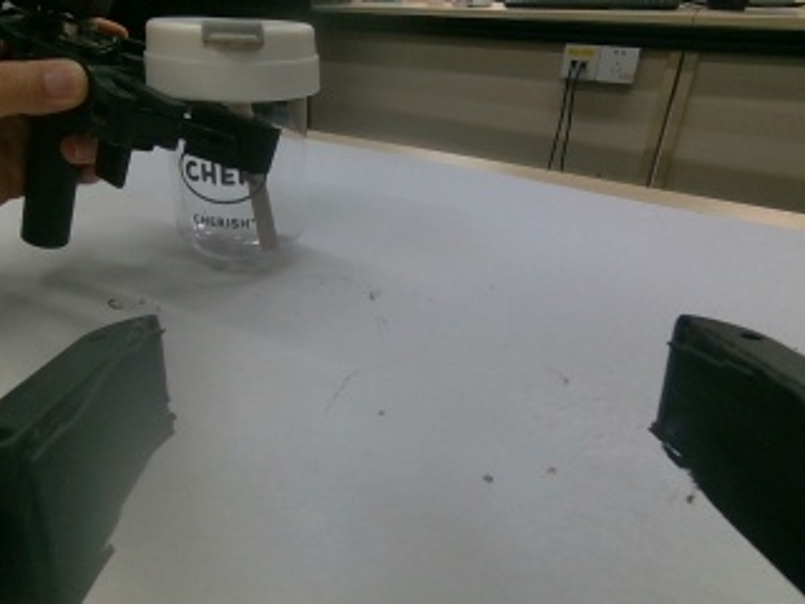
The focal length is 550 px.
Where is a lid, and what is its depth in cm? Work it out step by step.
Pixel: (217, 59)
Edges: (147, 60), (318, 60)
Apparent size = 318 - 147 = 171 px
Actual size: about 7.9 cm
Depth = focal length * actual size / apparent size = 550 * 7.9 / 171 = 25.4 cm
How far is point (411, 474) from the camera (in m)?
0.181
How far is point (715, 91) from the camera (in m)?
1.247
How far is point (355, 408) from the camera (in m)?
0.209
